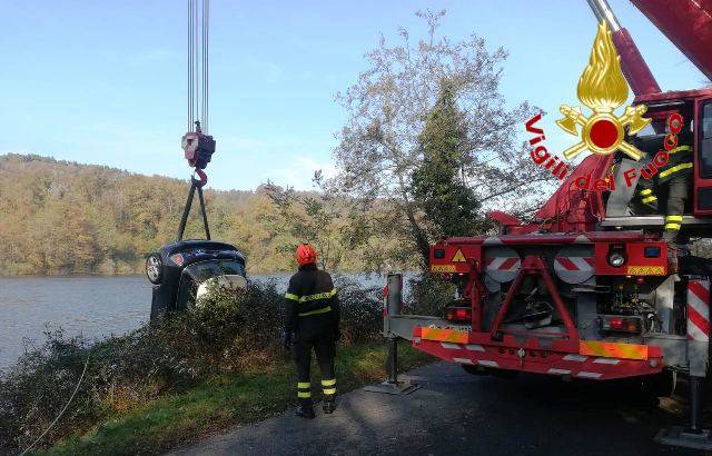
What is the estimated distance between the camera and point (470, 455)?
4.68 meters

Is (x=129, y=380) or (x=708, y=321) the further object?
(x=129, y=380)

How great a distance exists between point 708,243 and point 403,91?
973 centimetres

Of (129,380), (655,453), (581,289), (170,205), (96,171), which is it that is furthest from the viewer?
(96,171)

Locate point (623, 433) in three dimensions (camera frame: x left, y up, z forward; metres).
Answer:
(-2.45, -1.88, 5.32)

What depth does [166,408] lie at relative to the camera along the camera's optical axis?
625 cm

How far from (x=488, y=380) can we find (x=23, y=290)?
2614 cm

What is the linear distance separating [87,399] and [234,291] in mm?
2729

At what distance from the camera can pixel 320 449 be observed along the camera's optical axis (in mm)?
4852

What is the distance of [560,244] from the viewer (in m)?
5.88

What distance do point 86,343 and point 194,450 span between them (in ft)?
13.2

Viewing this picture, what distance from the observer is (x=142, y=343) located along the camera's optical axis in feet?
25.5

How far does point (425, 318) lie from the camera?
6832 millimetres

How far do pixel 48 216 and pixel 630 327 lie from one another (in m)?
45.7

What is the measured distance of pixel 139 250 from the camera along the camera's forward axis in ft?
138

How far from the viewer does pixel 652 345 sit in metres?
5.18

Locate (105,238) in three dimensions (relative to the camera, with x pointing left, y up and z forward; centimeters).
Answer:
(1932, -81, 4466)

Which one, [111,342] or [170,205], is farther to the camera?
[170,205]

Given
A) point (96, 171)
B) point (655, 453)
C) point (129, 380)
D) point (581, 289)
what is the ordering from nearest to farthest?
point (655, 453)
point (581, 289)
point (129, 380)
point (96, 171)

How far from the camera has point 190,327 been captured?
8.34m

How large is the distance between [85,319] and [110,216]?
33.1 m

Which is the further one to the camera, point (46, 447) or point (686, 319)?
point (46, 447)

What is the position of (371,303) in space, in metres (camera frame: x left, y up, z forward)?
(-0.29, -1.45, 11.23)
